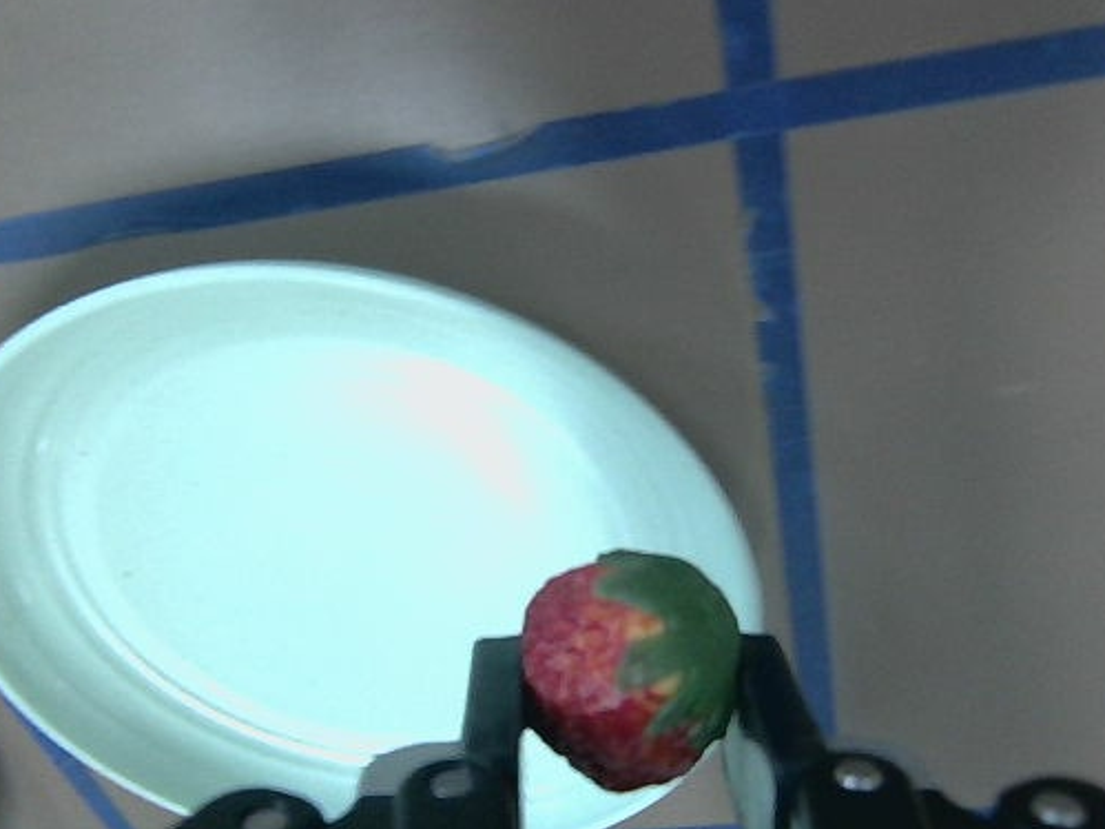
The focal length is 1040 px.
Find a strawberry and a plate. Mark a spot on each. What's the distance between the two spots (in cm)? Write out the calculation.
Strawberry: pixel (632, 637), depth ≈ 12.9 cm
Plate: pixel (238, 499), depth ≈ 25.1 cm
Gap in the image plane ≈ 8.7 cm
Depth gap = 25.1 - 12.9 = 12.2 cm
Distance = sqrt(gap in the image plane^2 + depth gap^2) = sqrt(8.7^2 + 12.2^2) = 15.0 cm
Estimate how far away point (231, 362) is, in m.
0.223
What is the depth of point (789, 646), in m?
0.279
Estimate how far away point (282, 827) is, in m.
0.103
